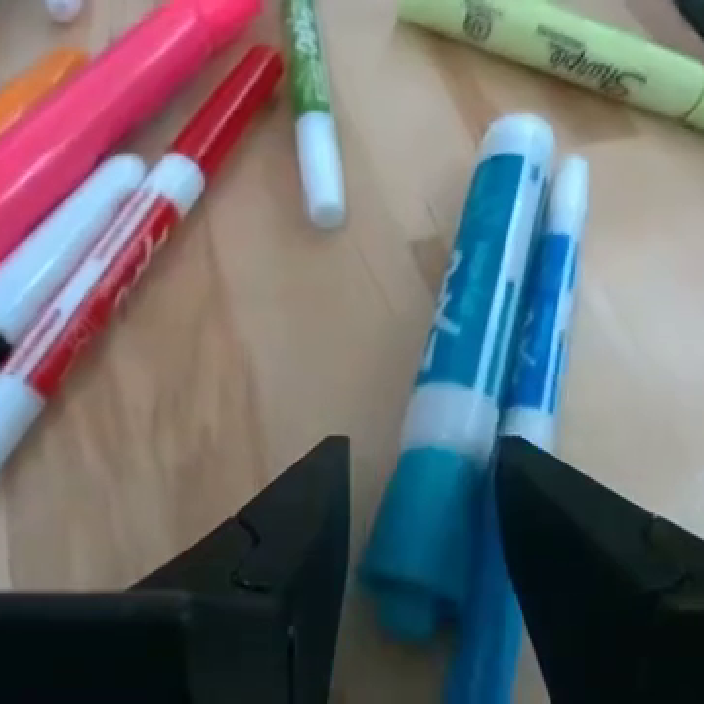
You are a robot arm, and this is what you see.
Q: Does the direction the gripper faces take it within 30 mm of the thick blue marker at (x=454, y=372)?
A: yes
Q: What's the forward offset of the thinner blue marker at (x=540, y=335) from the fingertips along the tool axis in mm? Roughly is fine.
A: ~25 mm
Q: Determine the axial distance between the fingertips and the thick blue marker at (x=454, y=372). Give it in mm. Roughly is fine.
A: ~10 mm
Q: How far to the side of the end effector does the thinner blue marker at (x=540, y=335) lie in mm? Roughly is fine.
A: 24 mm to the right
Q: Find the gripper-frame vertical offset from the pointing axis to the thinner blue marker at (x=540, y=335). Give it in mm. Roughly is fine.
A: 16 mm up
